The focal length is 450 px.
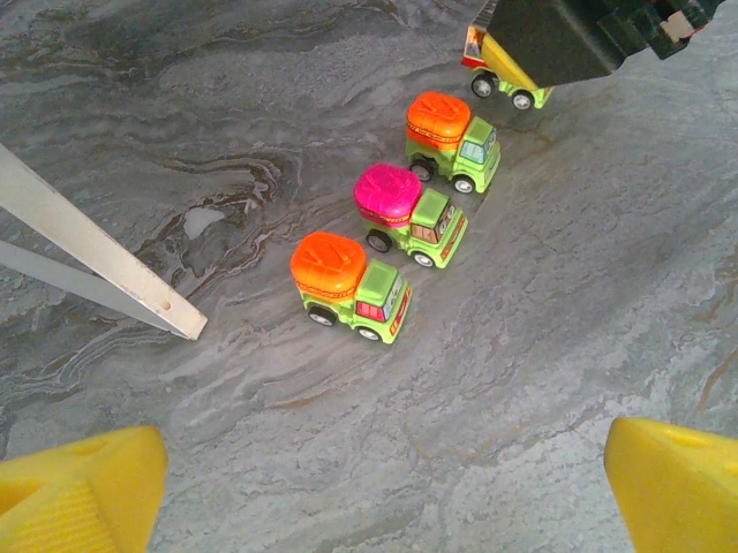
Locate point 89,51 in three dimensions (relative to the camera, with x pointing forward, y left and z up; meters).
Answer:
(0.312, 0.199, 0.158)

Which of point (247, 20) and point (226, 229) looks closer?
point (226, 229)

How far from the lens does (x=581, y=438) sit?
17.9 cm

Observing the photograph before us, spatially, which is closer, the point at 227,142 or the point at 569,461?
the point at 569,461

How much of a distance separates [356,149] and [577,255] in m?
0.129

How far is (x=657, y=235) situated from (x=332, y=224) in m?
0.160

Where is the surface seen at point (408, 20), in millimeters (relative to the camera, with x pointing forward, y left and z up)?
(303, -23, 174)

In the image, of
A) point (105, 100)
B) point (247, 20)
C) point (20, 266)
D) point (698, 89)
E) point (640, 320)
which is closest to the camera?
point (640, 320)

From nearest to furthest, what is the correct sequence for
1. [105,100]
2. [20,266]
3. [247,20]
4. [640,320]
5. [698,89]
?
[640,320]
[20,266]
[698,89]
[105,100]
[247,20]

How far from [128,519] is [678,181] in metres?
0.268

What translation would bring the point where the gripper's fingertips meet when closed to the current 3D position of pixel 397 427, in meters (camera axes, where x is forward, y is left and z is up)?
(0.093, -0.008, -0.027)

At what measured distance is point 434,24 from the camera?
0.983 ft

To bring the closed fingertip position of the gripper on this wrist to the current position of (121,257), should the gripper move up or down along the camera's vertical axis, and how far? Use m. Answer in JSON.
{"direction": "up", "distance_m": 0.042}

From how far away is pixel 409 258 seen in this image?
22.1 cm

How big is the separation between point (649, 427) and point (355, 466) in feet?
0.407

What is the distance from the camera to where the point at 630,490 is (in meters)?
0.085

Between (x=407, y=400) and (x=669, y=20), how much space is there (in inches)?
6.54

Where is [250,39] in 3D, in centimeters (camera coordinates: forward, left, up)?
(30.5, 8.4, 16.2)

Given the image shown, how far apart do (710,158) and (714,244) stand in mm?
55

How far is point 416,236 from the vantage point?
0.669ft

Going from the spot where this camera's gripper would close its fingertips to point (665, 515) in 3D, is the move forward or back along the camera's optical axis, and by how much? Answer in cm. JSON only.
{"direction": "back", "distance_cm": 1.7}

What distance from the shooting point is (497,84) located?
0.257 m

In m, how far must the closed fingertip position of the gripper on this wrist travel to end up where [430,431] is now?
0.098

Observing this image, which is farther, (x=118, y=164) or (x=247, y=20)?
(x=247, y=20)

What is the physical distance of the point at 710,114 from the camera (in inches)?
9.81

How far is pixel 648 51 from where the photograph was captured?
0.275m

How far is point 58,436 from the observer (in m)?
0.194
